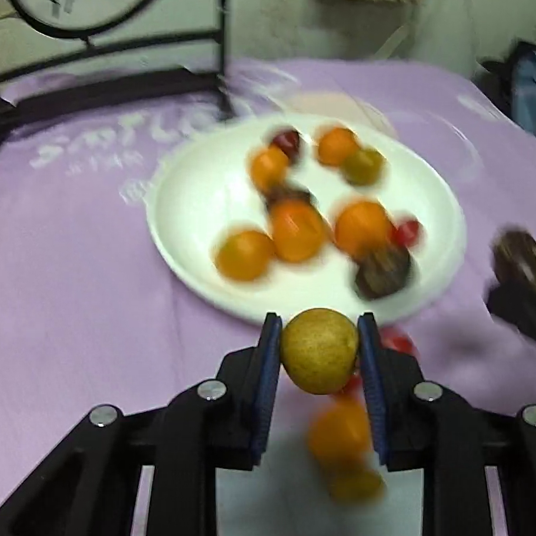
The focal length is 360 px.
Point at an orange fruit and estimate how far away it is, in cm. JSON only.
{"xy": [244, 256], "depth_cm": 22.8}
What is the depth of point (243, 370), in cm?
9.3
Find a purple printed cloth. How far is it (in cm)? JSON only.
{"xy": [25, 302], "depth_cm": 20.5}
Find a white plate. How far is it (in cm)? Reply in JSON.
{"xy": [201, 195], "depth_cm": 30.4}
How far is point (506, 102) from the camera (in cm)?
106.3
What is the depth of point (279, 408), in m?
0.19
